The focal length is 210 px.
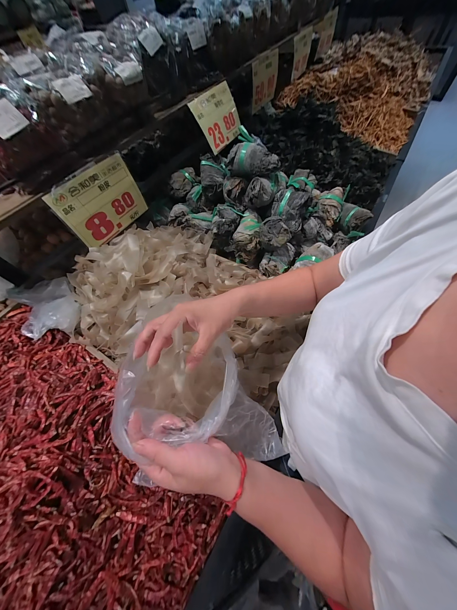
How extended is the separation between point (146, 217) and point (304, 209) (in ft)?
1.561

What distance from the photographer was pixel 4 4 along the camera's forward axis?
49.74 inches

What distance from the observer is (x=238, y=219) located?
574mm

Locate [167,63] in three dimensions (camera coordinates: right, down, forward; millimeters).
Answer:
(-156, -614, 529)

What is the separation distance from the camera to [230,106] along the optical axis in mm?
700

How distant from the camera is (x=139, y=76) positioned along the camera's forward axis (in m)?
0.460

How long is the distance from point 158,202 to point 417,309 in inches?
28.69

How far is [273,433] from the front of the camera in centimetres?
34.2

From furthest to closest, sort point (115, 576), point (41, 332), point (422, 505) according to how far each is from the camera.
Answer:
point (41, 332), point (115, 576), point (422, 505)

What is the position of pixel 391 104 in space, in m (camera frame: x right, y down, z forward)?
(0.661, -0.812, 0.842)

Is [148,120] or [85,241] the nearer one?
[85,241]

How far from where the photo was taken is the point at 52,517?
322mm

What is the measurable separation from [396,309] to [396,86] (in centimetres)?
130.7

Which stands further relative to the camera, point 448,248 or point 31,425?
point 31,425

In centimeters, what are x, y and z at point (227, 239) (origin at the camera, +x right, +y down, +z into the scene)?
(-0.2, -19.8, 63.2)

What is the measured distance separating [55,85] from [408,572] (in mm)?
752

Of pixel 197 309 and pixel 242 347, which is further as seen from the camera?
pixel 242 347

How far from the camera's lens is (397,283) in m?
0.191

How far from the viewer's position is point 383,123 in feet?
2.647

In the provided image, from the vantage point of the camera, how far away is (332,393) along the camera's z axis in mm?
204

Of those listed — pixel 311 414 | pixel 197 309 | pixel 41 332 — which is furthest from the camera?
pixel 41 332

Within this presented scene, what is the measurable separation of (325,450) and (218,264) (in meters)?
0.486

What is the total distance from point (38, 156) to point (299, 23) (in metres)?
1.149
